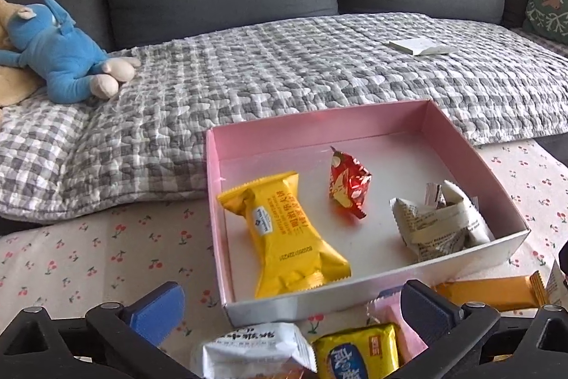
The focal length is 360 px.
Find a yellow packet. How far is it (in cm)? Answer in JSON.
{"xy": [288, 237], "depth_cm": 25.9}
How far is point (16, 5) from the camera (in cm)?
55.6
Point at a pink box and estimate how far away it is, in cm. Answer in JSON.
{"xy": [217, 204], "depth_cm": 29.5}
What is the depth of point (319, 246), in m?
0.258
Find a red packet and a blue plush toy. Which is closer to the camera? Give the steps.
Red packet: pixel (347, 187), depth: about 30.4 cm
Blue plush toy: pixel (64, 61), depth: about 51.4 cm
Comparison: 30.4 < 51.4
Closer: red packet
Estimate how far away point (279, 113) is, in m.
0.406
